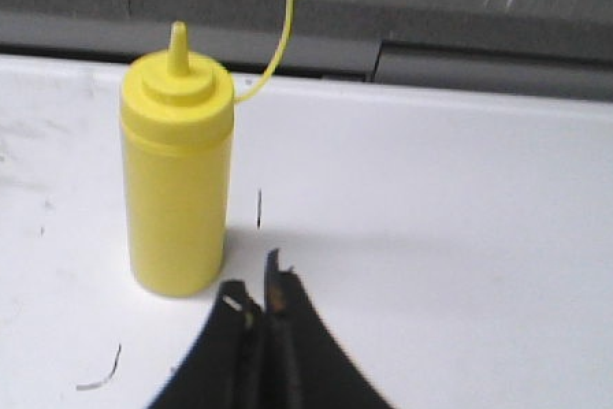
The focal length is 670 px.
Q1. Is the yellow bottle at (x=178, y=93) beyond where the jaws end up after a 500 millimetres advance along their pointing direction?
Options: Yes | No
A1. No

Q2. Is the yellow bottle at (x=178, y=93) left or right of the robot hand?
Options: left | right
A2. left

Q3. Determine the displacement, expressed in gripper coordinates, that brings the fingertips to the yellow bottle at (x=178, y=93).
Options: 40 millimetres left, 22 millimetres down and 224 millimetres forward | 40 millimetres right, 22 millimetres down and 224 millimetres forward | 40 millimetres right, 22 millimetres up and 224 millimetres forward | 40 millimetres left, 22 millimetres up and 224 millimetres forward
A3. 40 millimetres left, 22 millimetres down and 224 millimetres forward

